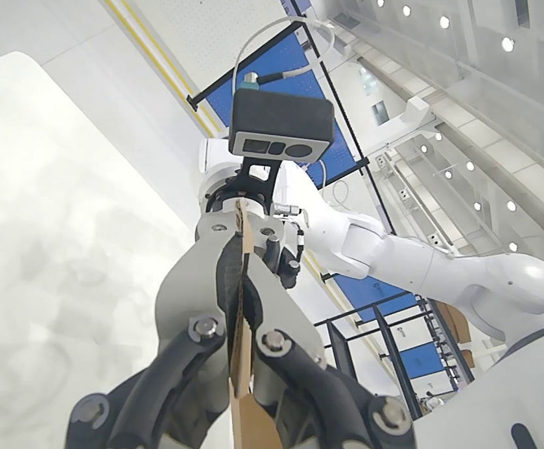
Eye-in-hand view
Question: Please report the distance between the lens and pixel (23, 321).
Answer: 27.7 centimeters

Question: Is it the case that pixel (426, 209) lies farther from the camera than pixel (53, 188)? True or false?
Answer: true

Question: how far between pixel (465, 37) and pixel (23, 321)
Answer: 588.5 centimeters

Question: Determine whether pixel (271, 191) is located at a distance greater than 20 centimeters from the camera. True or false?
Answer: true

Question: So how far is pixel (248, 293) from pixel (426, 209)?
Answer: 634.6 centimeters

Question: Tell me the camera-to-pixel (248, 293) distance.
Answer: 10.8 centimeters

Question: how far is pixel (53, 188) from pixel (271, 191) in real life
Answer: 30.6 centimeters

